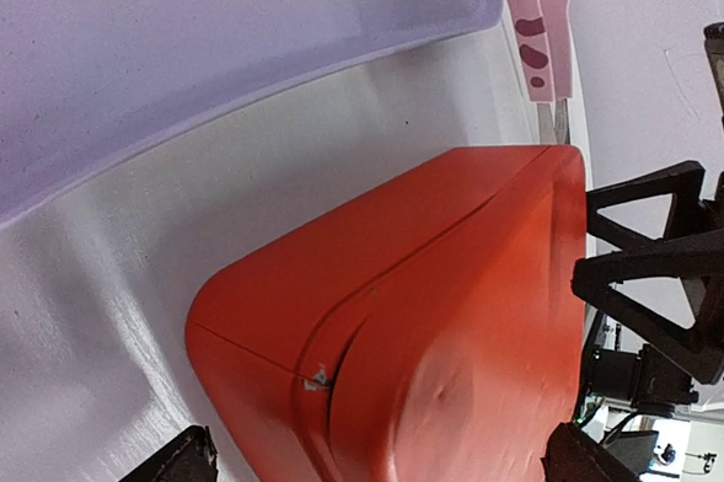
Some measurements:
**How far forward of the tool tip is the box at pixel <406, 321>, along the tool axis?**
Around 0.010 meters to go.

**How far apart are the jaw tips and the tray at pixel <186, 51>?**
0.120 meters.

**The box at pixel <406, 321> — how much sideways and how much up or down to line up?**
0.005 meters to the right and 0.035 meters up in the gripper's frame.

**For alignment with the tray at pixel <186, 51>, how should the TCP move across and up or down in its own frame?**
To line the gripper up with the tray at pixel <186, 51> in its own frame, it should move 0.055 meters to the left and 0.092 meters up.

